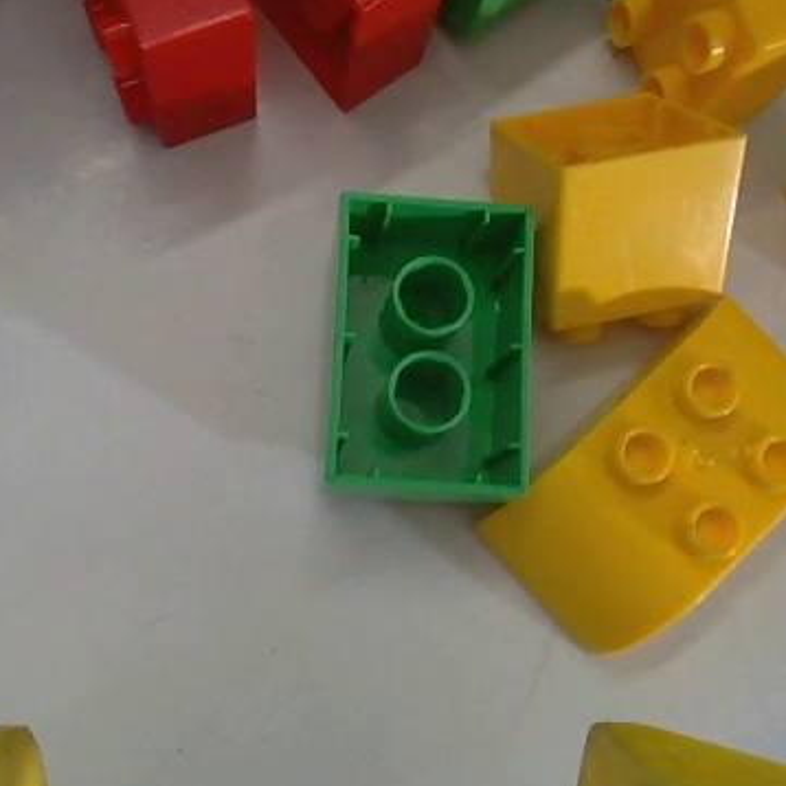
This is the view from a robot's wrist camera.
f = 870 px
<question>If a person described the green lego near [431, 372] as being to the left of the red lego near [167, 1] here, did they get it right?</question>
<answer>no</answer>
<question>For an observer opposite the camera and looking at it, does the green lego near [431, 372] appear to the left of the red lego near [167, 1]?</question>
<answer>yes</answer>
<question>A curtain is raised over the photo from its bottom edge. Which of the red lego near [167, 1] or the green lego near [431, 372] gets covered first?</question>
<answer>the green lego</answer>
